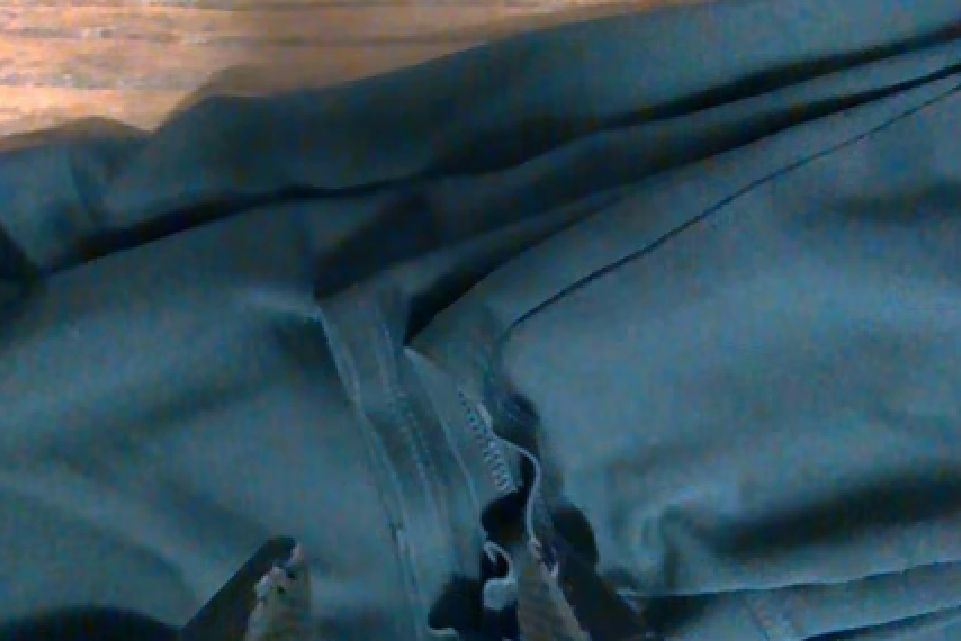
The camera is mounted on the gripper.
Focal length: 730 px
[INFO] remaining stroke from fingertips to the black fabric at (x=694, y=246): 102mm
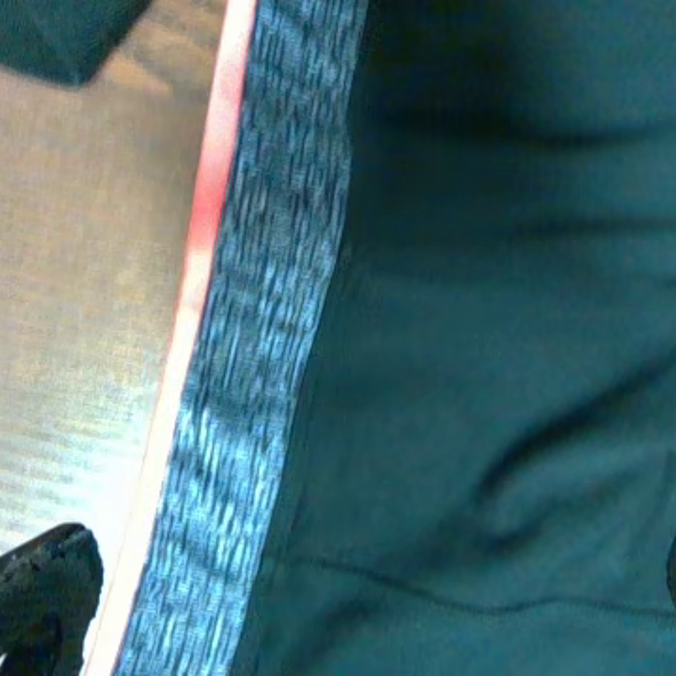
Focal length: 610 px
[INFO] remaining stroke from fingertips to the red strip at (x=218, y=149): 134mm
